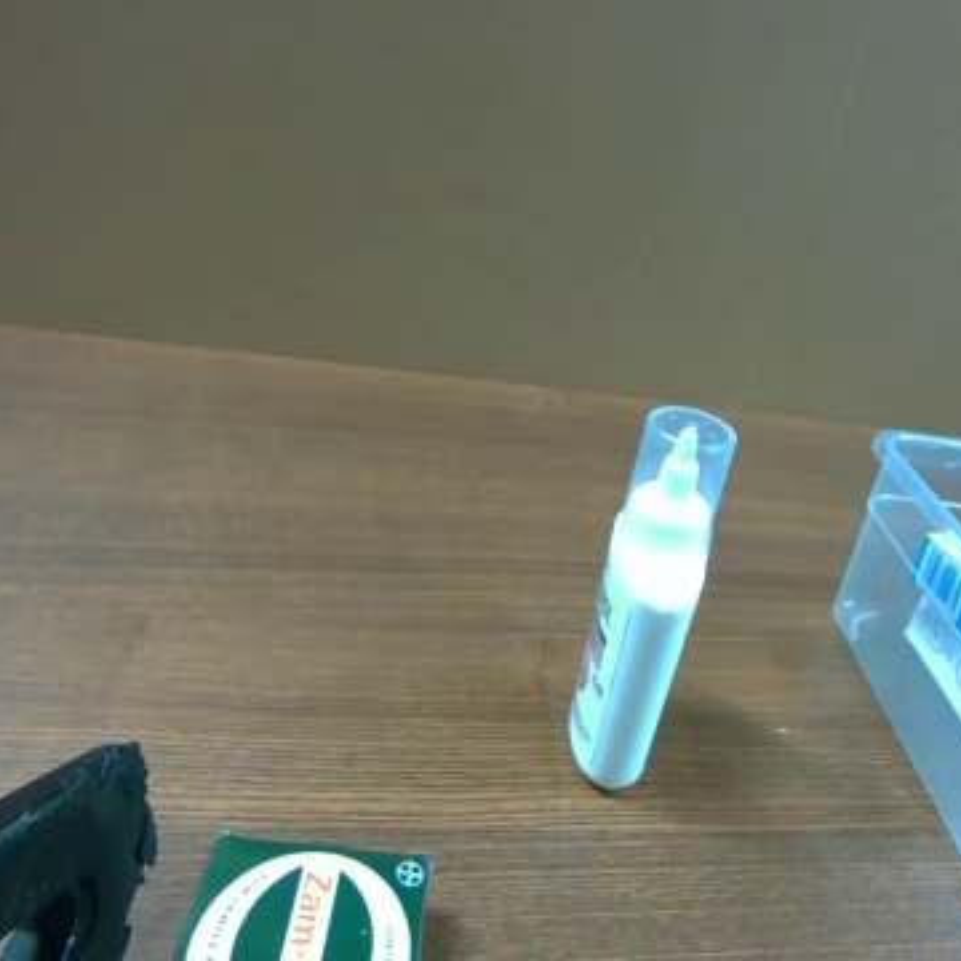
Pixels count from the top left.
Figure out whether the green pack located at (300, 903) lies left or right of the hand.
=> left
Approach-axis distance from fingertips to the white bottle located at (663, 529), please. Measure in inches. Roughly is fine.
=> 7 inches
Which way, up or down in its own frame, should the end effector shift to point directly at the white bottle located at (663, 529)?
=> down
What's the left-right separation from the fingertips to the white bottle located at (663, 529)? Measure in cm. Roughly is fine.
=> right 3 centimetres
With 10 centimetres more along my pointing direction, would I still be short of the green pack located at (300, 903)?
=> no
